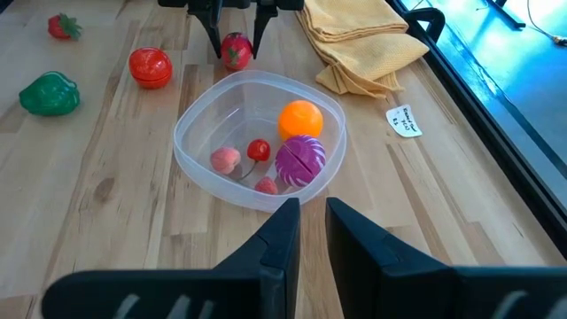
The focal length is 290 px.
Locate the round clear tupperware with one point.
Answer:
(191, 124)

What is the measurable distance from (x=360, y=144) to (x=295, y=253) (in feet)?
1.03

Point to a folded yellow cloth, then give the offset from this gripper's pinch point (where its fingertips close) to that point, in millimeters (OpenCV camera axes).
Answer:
(360, 40), offset (116, -235, 400)

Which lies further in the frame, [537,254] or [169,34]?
[169,34]

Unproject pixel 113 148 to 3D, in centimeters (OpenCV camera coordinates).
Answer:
(-20.9, -1.6, 34.0)

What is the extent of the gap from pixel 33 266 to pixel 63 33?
38.6cm

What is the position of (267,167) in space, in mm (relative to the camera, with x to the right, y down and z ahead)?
(-25, 7, 338)

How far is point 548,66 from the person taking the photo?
255.8 centimetres

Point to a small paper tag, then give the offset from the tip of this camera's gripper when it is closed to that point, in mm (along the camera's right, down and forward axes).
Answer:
(403,120), offset (154, -78, 302)

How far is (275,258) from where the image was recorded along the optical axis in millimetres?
62

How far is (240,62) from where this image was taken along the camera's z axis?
1.404 ft

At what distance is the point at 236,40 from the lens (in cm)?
41.8

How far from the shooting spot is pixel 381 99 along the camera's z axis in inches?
17.17

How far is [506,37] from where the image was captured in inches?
112.52

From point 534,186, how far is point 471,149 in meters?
0.08

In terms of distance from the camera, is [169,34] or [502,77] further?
[502,77]

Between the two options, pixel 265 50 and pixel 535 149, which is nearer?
pixel 265 50

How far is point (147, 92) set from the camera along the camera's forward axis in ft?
1.33

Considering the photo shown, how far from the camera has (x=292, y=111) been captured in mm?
339

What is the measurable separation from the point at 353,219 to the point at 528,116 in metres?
2.69
